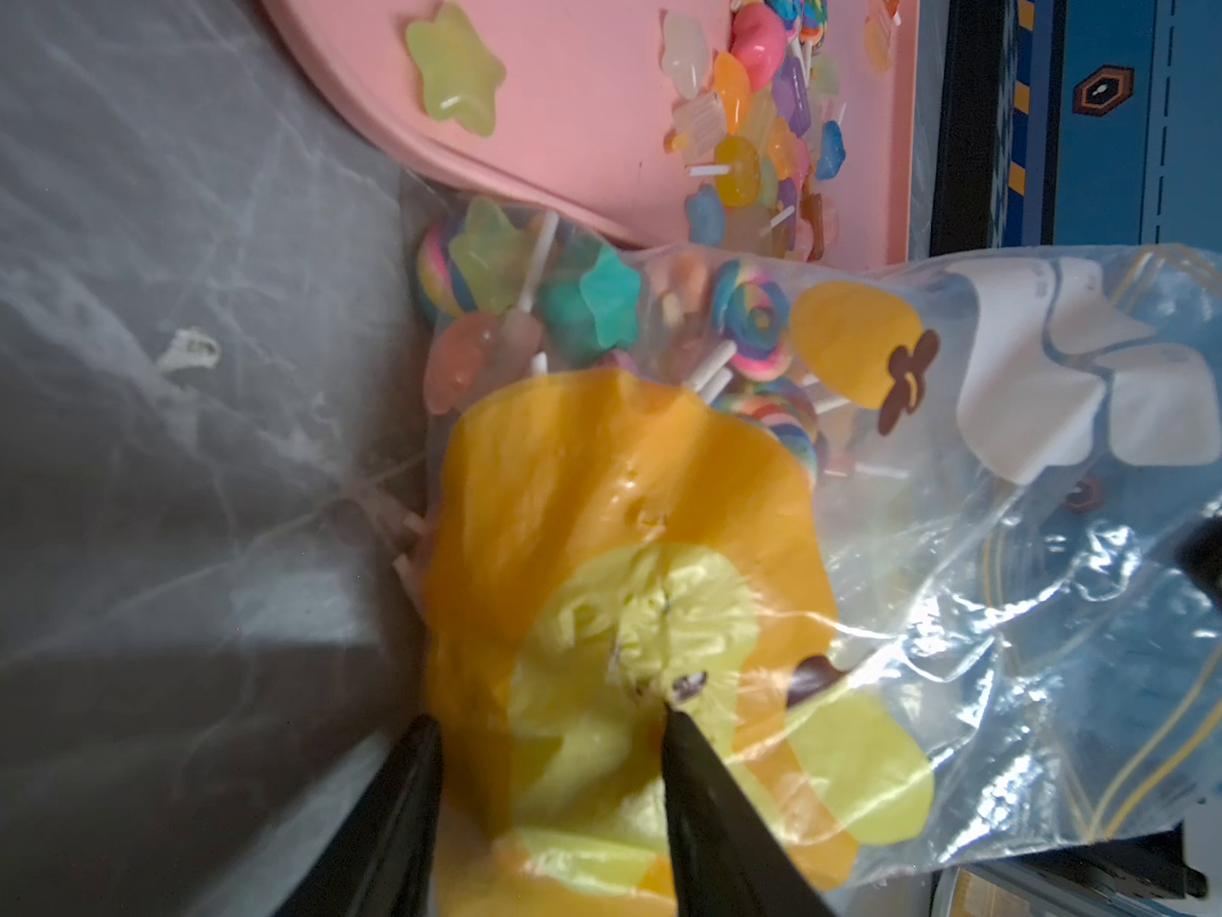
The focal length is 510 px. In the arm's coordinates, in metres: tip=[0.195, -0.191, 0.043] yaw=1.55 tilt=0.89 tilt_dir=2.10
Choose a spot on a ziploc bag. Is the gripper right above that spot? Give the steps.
Ziploc bag: at (854, 555)
Spot straight below the gripper: (556, 740)
Gap right in the picture ≈ 0.045 m
Gap up in the picture ≈ 0.031 m
Picture right, in the arm's axes = (cos(yaw), sin(yaw)) = (cos(1.55), sin(1.55)) = (0.021, 1.000)
Picture up, in the arm's axes = (-sin(yaw), cos(yaw)) = (-1.000, 0.021)
Move = gap right · picture right + gap up · picture up = 0.045 · (0.021, 1.000) + 0.031 · (-1.000, 0.021) = (-0.030, 0.046) m
Goal = tip + move = (0.195, -0.191) + (-0.030, 0.046) = (0.165, -0.145) m
Distance to move = √((-0.030)² + 0.046²) = 0.055 m
Lined up (within 0.02 m)? 0.055 ≥ 0.02, so no
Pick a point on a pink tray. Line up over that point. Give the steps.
Pink tray: at (573, 154)
Spot straight below the gripper: (556, 740)
Gap right in the picture ≈ 0.033 m
Gap up in the picture ≈ 0.118 m
Picture right, in the arm's axes = (cos(yaw), sin(yaw)) = (cos(1.55), sin(1.55)) = (0.021, 1.000)
Picture up, in the arm's axes = (-sin(yaw), cos(yaw)) = (-1.000, 0.021)
Move = gap right · picture right + gap up · picture up = 0.033 · (0.021, 1.000) + 0.118 · (-1.000, 0.021) = (-0.117, 0.035) m
Goal = tip + move = (0.195, -0.191) + (-0.117, 0.035) = (0.078, -0.156) m
Distance to move = √((-0.117)² + 0.035²) = 0.122 m
Lined up to begin with (within 0.02 m)? 0.122 ≥ 0.02, so no
